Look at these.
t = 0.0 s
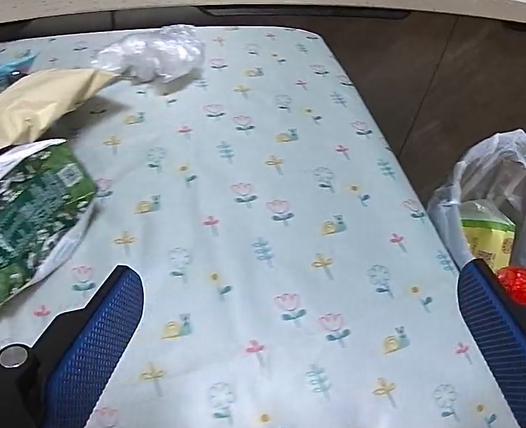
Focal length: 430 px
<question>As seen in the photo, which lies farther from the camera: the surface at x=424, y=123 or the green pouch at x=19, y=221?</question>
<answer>the surface at x=424, y=123</answer>
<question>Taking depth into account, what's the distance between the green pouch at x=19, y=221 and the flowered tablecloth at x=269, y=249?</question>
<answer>17.2 centimetres</answer>
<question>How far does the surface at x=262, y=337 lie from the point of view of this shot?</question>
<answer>25.8 centimetres</answer>
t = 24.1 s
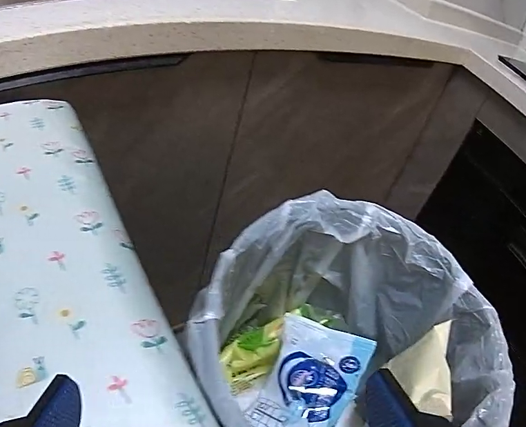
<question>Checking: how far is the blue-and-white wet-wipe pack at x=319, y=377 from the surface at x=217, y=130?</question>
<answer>38.9 centimetres</answer>
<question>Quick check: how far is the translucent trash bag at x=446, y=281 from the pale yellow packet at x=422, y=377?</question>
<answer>9.9 centimetres</answer>
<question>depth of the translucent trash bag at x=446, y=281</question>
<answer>34.3 centimetres</answer>
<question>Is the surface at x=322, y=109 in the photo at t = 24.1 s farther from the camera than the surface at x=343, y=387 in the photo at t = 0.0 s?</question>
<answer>yes</answer>
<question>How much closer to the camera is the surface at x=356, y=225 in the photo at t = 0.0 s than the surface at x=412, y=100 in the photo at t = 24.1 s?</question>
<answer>49.8 centimetres</answer>
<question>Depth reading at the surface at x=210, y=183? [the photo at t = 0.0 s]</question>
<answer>32.8 centimetres</answer>
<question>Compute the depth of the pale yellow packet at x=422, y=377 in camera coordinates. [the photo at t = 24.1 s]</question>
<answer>27.7 centimetres</answer>
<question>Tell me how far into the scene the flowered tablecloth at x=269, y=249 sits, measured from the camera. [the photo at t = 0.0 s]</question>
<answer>29.8 centimetres</answer>
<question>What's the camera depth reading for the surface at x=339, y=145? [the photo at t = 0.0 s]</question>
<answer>36.8 centimetres</answer>
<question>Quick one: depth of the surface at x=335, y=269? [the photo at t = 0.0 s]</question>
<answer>29.1 centimetres</answer>
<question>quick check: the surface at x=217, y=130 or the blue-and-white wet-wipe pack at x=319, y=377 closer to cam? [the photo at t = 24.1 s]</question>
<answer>the blue-and-white wet-wipe pack at x=319, y=377</answer>
